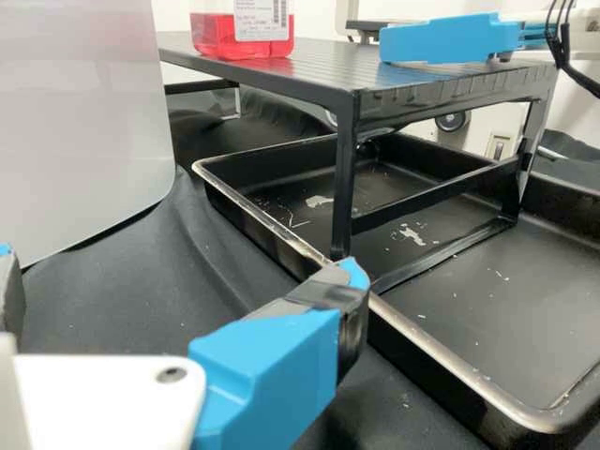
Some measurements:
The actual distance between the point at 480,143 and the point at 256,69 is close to 35.4 centimetres.
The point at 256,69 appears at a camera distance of 31.1 centimetres.
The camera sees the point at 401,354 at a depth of 23.7 centimetres.
